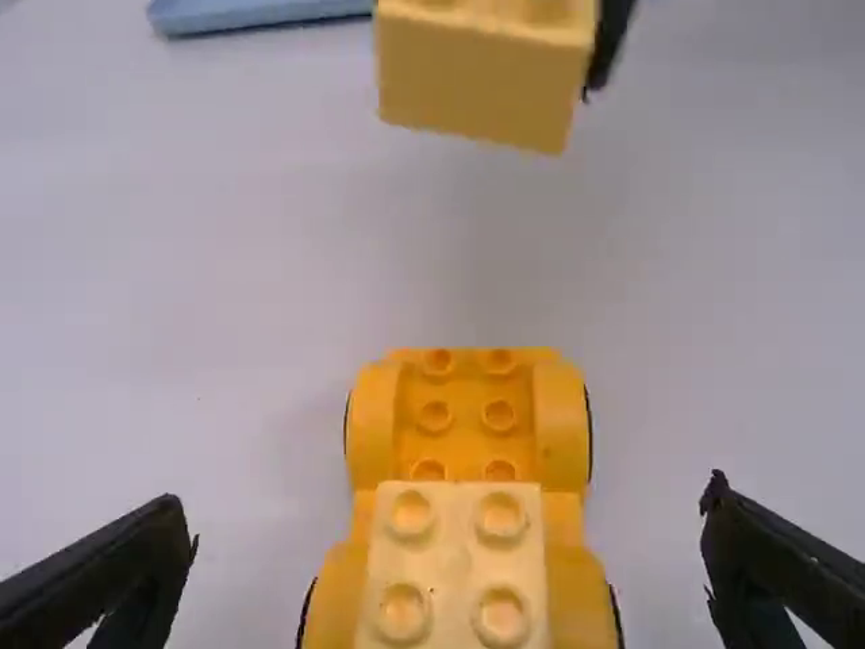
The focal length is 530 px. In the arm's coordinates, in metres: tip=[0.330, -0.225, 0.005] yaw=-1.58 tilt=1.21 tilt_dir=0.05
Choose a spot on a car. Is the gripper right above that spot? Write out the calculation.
Car: at (557, 425)
Spot straight below the gripper: (448, 526)
Offset right in the picture ≈ 0.024 m
Offset up in the picture ≈ 0.026 m
Picture right, in the arm's axes = (cos(yaw), sin(yaw)) = (cos(-1.58), sin(-1.58)) = (-0.009, -1.000)
Picture up, in the arm's axes = (-sin(yaw), cos(yaw)) = (1.000, -0.009)
Move = offset right · picture right + offset up · picture up = 0.024 · (-0.009, -1.000) + 0.026 · (1.000, -0.009) = (0.026, -0.024) m
Goal = tip + move = (0.330, -0.225) + (0.026, -0.024) = (0.356, -0.249) m
Length of the move = √(0.026² + (-0.024)²) = 0.035 m
Lined up (within 0.02 m)? 0.035 ≥ 0.02, so no
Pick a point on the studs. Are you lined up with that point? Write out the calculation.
Studs: at (434, 414)
Spot straight below the gripper: (448, 526)
Offset right in the picture ≈ -0.005 m
Offset up in the picture ≈ 0.036 m
Picture right, in the arm's axes = (cos(yaw), sin(yaw)) = (cos(-1.58), sin(-1.58)) = (-0.009, -1.000)
Picture up, in the arm's axes = (-sin(yaw), cos(yaw)) = (1.000, -0.009)
Move = offset right · picture right + offset up · picture up = -0.005 · (-0.009, -1.000) + 0.036 · (1.000, -0.009) = (0.036, 0.005) m
Goal = tip + move = (0.330, -0.225) + (0.036, 0.005) = (0.366, -0.220) m
Length of the move = √(0.036² + 0.005²) = 0.036 m
Lined up (within 0.02 m)? 0.036 ≥ 0.02, so no
